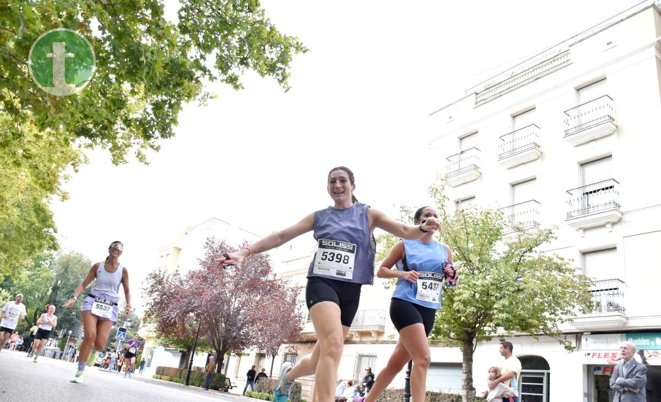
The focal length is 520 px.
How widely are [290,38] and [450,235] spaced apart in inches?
386

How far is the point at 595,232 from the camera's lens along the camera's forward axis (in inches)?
816

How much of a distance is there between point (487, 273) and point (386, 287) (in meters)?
3.56

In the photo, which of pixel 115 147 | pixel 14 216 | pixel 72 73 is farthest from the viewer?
pixel 14 216

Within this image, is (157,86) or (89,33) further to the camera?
(157,86)

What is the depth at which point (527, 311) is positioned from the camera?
16.3 metres

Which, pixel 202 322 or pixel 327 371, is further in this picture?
pixel 202 322

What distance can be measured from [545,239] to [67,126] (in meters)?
15.9

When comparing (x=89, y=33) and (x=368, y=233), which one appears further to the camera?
(x=89, y=33)

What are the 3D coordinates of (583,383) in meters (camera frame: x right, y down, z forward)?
(9.30, 6.71, 19.03)

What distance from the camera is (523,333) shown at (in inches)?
838

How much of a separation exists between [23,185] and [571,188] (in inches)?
887

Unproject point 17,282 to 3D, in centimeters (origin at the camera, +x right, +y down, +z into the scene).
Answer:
(-3775, 986, 6244)

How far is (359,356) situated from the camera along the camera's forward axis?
1168 inches

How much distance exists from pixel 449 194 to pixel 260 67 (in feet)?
59.2

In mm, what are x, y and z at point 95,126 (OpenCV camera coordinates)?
(-4799, -1521, 10555)

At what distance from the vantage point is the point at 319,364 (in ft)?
12.0

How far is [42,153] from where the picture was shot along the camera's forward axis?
55.0 feet

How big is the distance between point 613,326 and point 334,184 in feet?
58.4

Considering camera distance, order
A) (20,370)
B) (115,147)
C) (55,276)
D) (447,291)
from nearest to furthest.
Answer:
(20,370)
(115,147)
(447,291)
(55,276)

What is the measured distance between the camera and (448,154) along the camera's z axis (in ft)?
95.8

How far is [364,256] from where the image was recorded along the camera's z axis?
4.20m

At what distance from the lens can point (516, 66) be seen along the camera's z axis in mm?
27781
